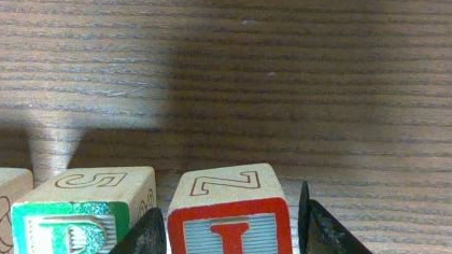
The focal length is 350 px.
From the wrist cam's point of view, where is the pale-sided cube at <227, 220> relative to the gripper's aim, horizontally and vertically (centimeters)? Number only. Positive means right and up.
[0.1, 1.0]

